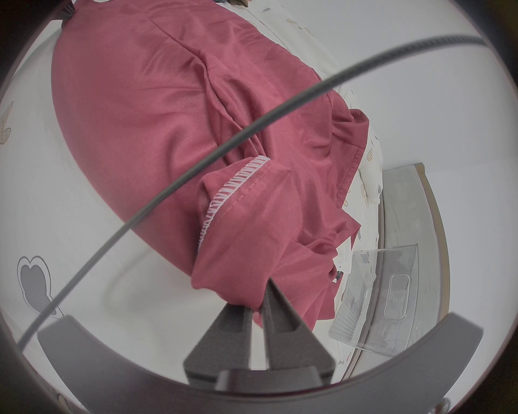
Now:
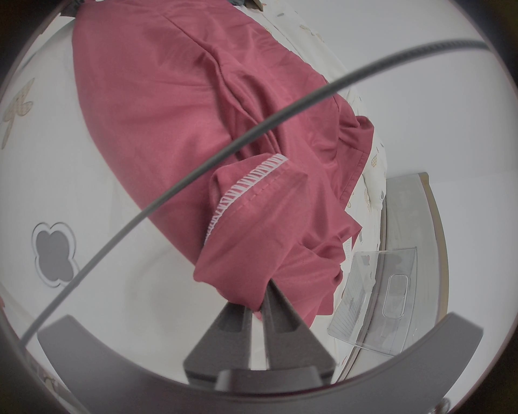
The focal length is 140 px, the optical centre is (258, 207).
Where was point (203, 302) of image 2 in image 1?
[191, 322]
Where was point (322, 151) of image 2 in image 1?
[315, 148]
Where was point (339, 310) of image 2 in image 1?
[340, 312]
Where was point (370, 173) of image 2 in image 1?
[366, 168]
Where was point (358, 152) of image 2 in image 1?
[353, 147]
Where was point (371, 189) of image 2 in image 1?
[367, 184]
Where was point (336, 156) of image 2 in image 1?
[330, 152]
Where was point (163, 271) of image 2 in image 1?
[145, 295]
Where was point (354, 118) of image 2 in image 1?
[347, 112]
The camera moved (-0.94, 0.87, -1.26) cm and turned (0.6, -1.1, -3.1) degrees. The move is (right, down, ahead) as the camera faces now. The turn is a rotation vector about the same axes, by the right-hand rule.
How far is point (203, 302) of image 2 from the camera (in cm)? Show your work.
Match in image 1: (191, 322)
Lens distortion: too large to triangulate
Depth by eye ≈ 8.8 cm
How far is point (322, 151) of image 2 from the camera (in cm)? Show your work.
Match in image 1: (315, 148)
Lens distortion: too large to triangulate
Depth by eye ≈ 21.6 cm
